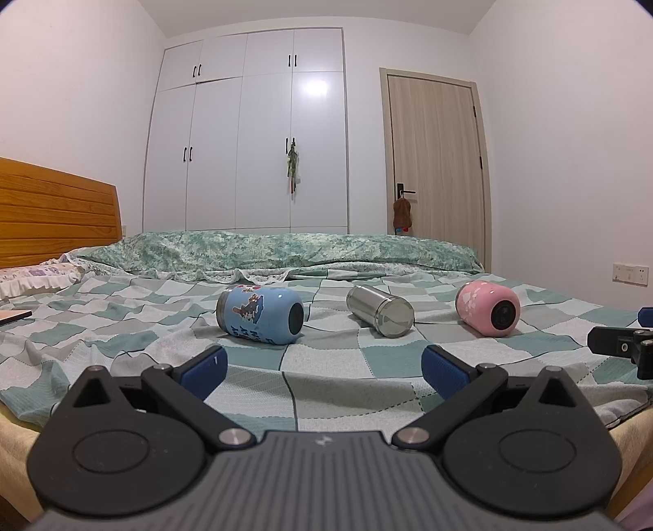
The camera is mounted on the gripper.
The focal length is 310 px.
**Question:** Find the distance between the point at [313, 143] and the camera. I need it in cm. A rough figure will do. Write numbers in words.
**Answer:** two hundred nineteen centimetres

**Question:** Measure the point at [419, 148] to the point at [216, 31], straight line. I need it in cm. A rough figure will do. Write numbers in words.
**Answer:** two hundred eighteen centimetres

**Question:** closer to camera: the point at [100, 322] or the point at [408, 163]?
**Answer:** the point at [100, 322]

